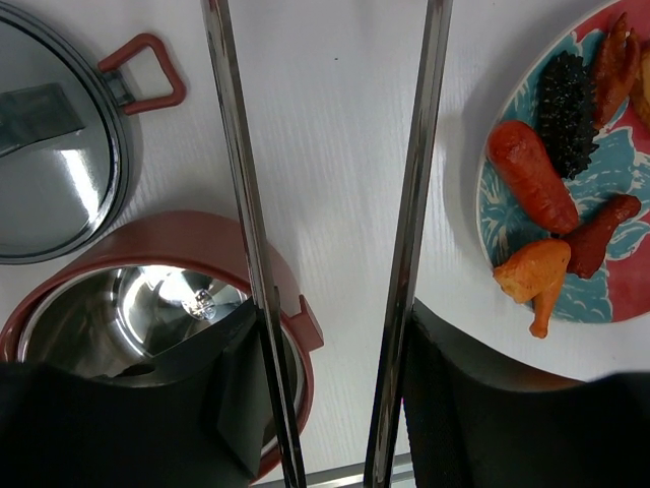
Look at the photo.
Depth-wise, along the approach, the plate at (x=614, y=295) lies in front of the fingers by 7.8 cm.
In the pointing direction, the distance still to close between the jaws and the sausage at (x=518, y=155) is 9.1 cm.
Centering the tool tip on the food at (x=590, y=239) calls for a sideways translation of 17.2 cm right.
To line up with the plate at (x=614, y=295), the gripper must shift right.
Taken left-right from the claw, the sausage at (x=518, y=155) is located 9.8 cm right.
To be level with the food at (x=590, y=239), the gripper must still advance 9.2 cm.
